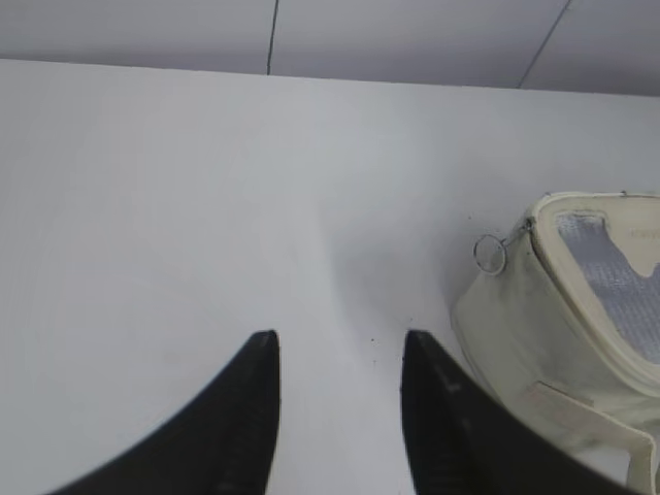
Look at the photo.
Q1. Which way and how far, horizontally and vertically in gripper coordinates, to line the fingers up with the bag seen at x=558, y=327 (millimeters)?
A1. right 135mm and down 91mm

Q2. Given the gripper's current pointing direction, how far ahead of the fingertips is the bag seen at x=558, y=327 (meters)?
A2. about 0.172m

